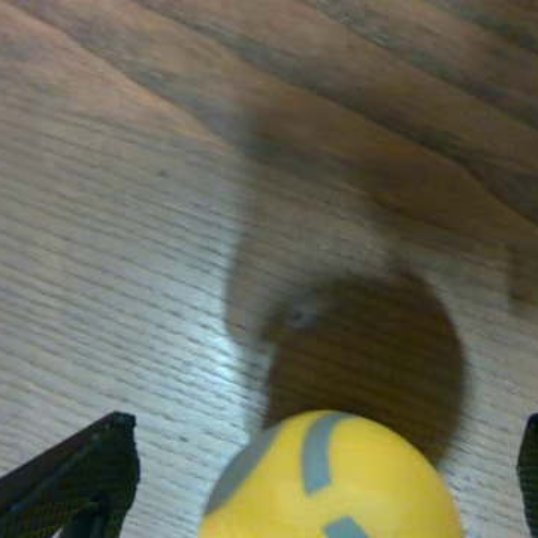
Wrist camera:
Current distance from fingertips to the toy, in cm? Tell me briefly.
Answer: The toy lies roughly 0.7 centimeters from the fingertips.
